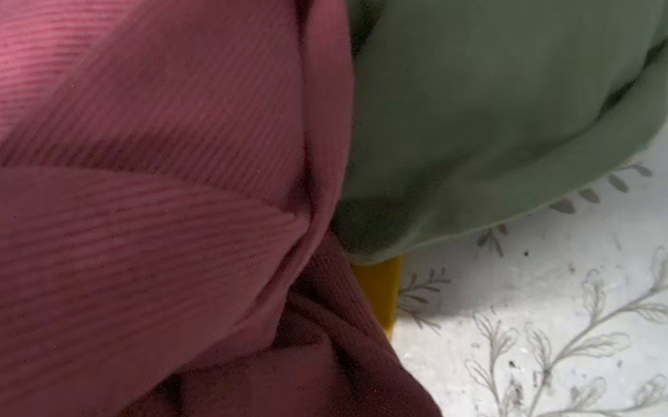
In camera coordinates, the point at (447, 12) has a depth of 0.13 meters.
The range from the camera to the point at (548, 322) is 0.17 meters.
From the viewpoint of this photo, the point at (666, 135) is 0.15 meters away.
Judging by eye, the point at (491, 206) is 0.13 meters from the camera.
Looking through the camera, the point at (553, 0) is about 0.12 meters away.
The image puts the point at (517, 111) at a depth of 0.13 meters.
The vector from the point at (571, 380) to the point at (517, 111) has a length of 0.09 meters.
